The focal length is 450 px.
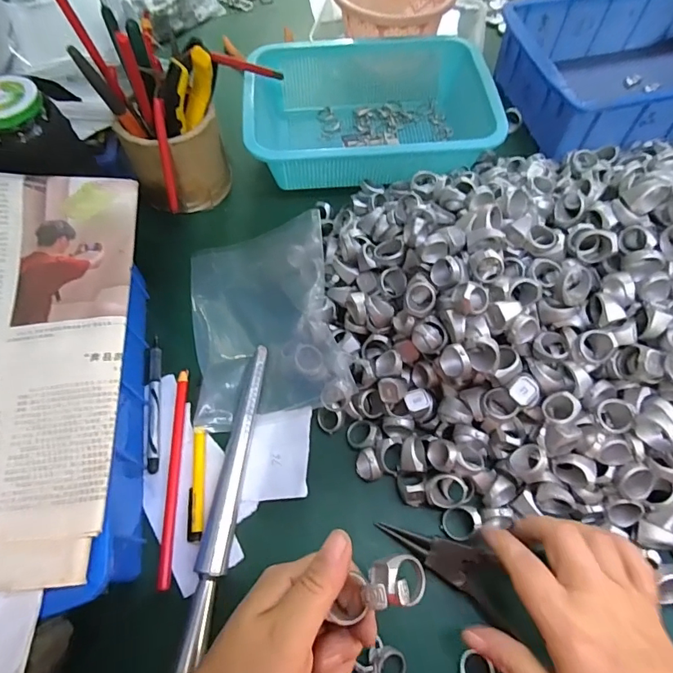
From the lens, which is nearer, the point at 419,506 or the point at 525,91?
the point at 419,506

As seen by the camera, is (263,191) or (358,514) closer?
(358,514)

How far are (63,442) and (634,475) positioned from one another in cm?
37.9

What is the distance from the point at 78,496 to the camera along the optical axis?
0.255 metres

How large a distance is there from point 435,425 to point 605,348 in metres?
0.138

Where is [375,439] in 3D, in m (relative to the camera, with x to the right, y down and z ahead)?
(0.031, 0.083, 0.357)

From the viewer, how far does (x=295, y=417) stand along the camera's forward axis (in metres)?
0.368

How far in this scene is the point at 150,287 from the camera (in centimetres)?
44.8

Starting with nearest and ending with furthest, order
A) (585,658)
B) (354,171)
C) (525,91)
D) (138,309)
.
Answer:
(585,658), (138,309), (354,171), (525,91)

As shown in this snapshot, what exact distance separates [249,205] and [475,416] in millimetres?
327

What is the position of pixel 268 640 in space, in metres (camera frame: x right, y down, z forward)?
(-0.031, 0.137, 0.201)

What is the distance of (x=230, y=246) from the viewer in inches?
18.39

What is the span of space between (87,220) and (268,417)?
8.13 inches

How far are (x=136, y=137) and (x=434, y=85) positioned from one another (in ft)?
1.197

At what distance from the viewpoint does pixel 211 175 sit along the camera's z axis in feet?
1.534

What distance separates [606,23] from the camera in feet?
1.889

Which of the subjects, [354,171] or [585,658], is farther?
[354,171]

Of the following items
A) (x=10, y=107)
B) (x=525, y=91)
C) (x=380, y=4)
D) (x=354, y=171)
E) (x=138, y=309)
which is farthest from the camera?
(x=380, y=4)

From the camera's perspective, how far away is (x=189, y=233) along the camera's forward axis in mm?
478

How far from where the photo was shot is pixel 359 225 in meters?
0.423

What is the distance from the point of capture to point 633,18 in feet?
1.892

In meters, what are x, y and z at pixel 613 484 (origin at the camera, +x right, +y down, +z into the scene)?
(0.203, 0.108, 0.327)
